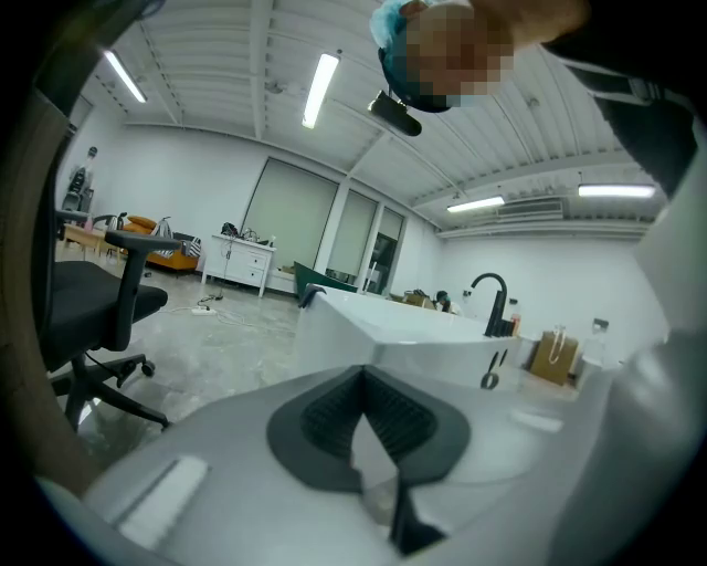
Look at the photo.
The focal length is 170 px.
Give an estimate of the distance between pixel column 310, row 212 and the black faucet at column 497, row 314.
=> ~3.27 metres
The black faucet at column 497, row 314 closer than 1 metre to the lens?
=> yes
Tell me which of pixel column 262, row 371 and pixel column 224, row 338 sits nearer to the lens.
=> pixel column 262, row 371
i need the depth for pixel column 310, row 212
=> ~3.05 metres
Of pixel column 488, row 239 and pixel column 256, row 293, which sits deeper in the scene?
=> pixel column 488, row 239
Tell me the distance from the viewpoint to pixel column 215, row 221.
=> ~2.34 metres
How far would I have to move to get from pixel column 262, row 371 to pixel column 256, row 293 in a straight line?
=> ~2.04 metres
